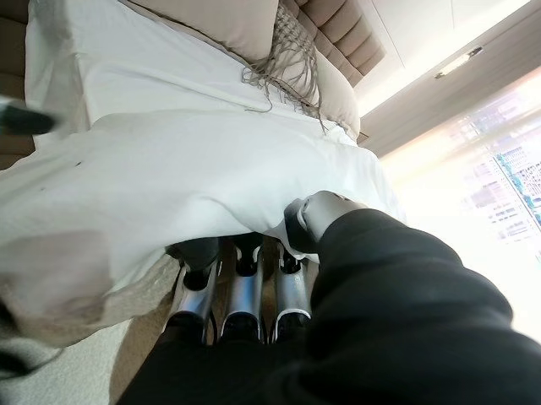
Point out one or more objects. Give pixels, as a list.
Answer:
- cloth (169, 177)

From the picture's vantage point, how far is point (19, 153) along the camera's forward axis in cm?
49.5
